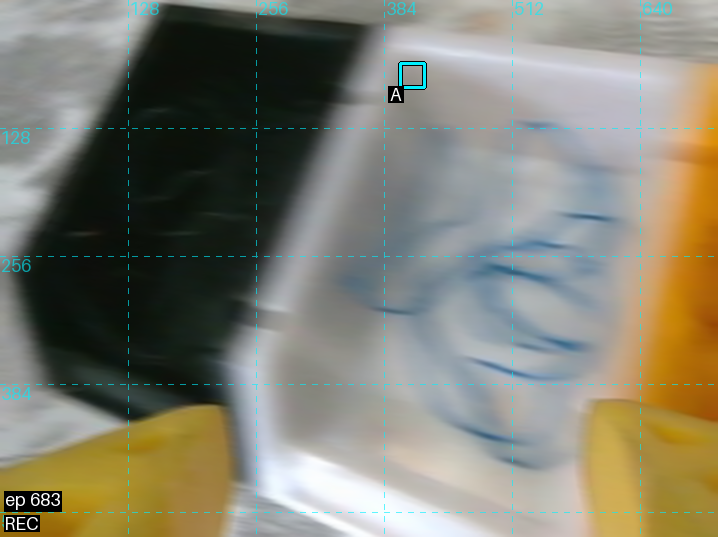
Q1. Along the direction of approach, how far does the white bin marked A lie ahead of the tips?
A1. 202 mm

